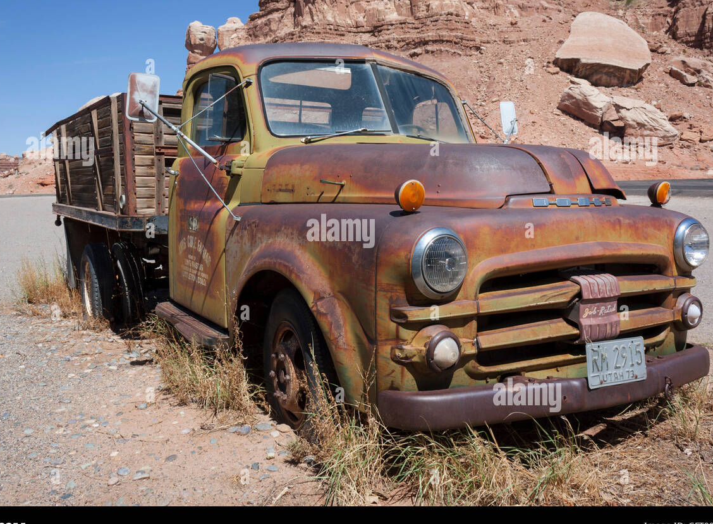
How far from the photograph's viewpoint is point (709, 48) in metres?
40.7

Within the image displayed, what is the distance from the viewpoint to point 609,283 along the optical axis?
2753 mm

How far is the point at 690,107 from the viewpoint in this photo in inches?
1429

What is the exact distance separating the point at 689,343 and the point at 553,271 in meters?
1.14

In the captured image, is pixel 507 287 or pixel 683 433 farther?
pixel 683 433

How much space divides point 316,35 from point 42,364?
42330 millimetres

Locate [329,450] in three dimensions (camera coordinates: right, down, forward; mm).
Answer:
(-134, 911, 2859)

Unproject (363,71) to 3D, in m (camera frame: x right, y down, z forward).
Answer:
(0.04, -1.25, 3.88)

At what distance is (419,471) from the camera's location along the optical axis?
2.67 m

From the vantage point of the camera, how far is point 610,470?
2.93m

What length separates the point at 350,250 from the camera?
2.67m

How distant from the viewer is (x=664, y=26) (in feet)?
142

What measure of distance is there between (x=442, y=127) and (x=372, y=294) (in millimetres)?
2061

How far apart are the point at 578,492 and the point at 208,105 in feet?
10.9

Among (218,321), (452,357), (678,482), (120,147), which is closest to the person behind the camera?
(452,357)

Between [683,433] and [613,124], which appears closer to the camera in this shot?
[683,433]

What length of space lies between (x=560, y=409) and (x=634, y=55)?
41.1 meters

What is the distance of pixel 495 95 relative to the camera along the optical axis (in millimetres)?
36786

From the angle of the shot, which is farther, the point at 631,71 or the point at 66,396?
the point at 631,71

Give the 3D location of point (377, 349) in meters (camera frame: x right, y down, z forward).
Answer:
(0.09, 0.37, 2.52)

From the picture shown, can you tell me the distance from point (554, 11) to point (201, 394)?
46.6m

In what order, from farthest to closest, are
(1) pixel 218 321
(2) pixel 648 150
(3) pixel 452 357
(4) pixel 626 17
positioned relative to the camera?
(4) pixel 626 17
(2) pixel 648 150
(1) pixel 218 321
(3) pixel 452 357

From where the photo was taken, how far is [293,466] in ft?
9.95
